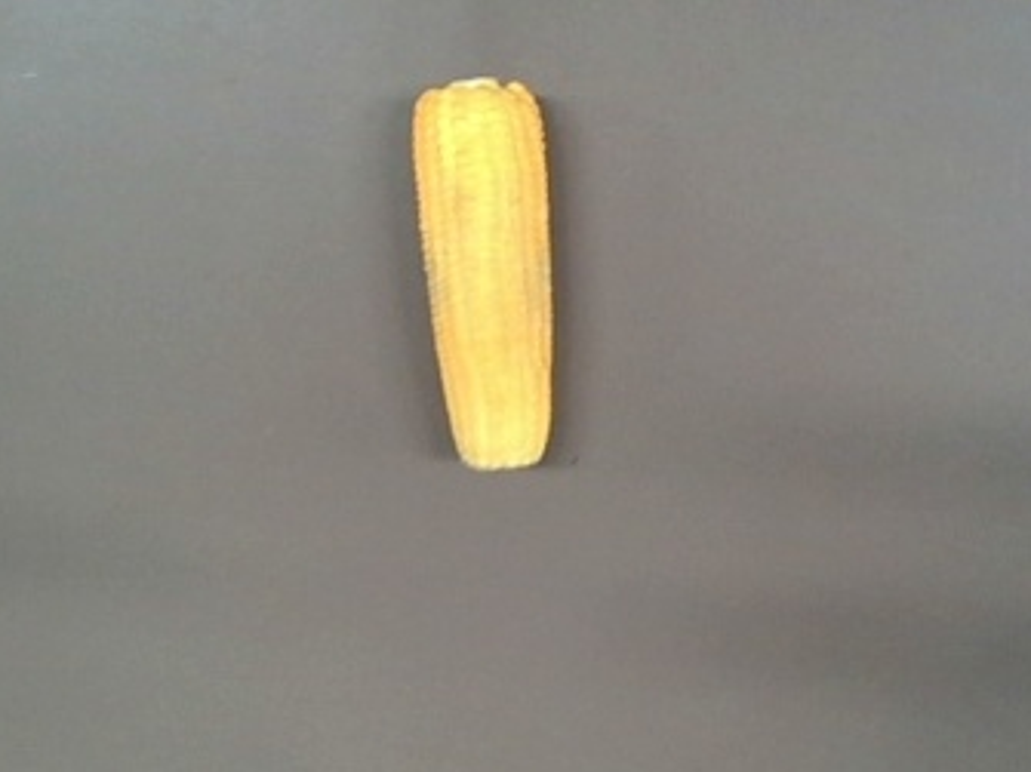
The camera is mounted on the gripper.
The longest visible dimension of the corn is 15 cm.
Side to side, the width of the corn is about 5 cm.
